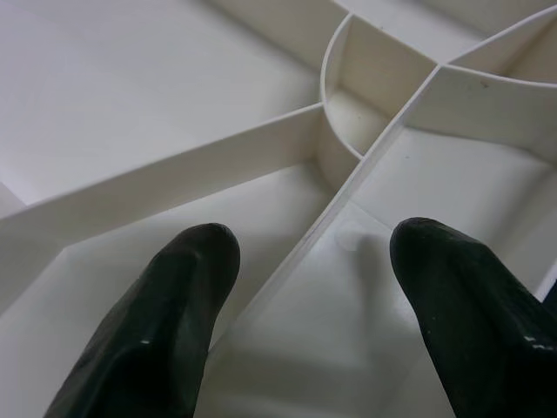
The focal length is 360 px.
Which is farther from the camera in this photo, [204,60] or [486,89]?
[204,60]

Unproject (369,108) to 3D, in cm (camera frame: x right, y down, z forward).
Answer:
(3.4, -3.9, 13.8)

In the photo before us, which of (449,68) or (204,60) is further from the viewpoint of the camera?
(204,60)

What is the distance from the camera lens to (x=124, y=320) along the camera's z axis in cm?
5.9

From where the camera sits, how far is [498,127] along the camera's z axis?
4.95 inches

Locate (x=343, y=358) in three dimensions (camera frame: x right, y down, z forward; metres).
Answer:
(0.018, 0.046, 0.107)

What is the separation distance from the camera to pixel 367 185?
0.127 m

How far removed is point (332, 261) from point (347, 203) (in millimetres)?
22

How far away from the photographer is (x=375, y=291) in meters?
0.114

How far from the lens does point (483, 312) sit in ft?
0.201

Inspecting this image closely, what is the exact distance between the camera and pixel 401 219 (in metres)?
0.123

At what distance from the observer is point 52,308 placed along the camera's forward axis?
120mm

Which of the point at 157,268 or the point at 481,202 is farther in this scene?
the point at 481,202

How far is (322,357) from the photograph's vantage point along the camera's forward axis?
107mm

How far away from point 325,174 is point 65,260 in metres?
0.099

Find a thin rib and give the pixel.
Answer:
[286,270]

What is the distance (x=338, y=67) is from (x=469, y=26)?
69mm

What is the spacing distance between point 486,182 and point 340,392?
0.088 metres
